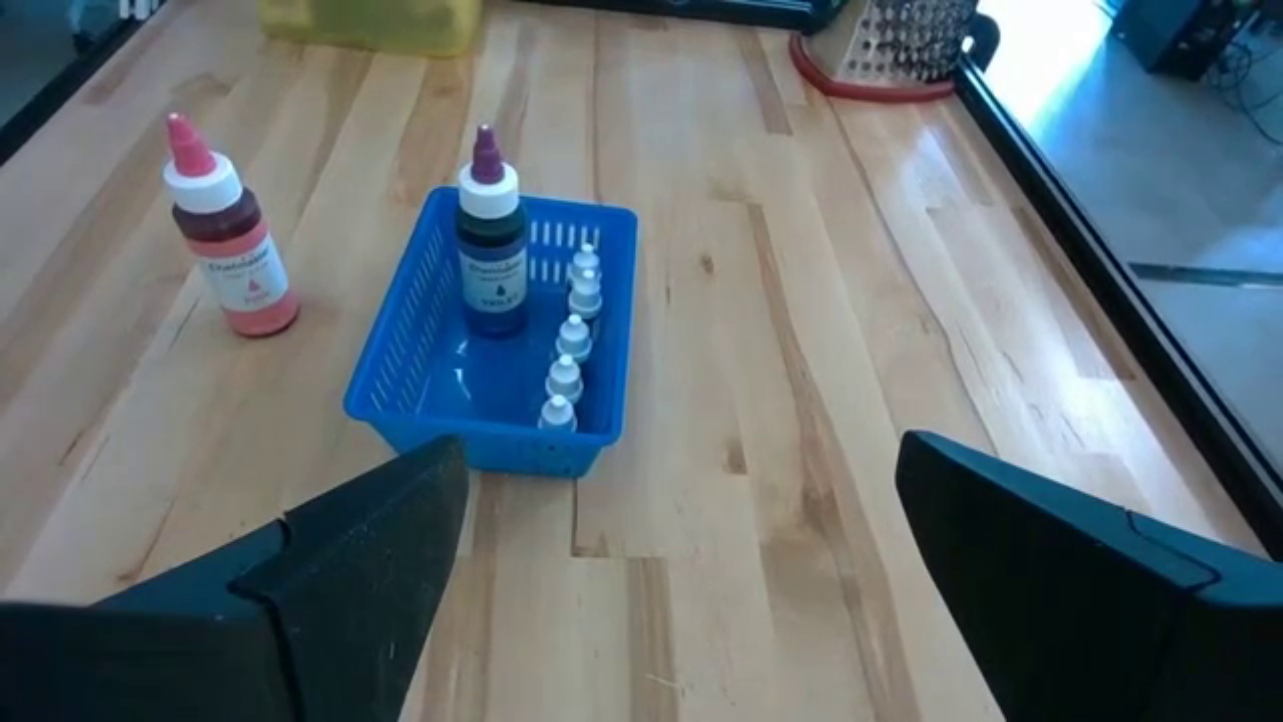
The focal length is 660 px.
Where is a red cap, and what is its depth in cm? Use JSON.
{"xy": [193, 159], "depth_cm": 27.7}
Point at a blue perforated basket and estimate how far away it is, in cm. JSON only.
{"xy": [444, 382], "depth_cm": 34.2}
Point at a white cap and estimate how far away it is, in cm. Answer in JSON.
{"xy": [564, 384], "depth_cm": 29.8}
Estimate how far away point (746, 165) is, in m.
0.506
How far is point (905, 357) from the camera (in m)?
0.395
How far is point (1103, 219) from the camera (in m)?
2.054
